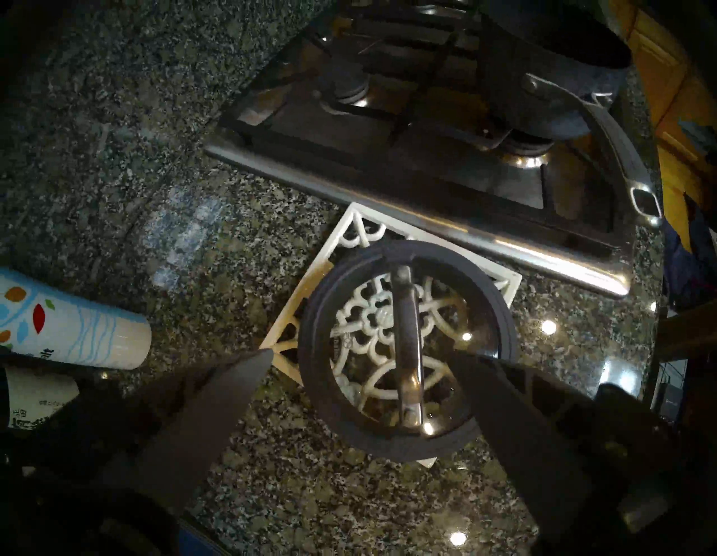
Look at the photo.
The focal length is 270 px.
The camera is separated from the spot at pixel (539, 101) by 196 mm.
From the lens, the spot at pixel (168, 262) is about 308 mm away.
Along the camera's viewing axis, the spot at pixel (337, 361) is 224 mm out.
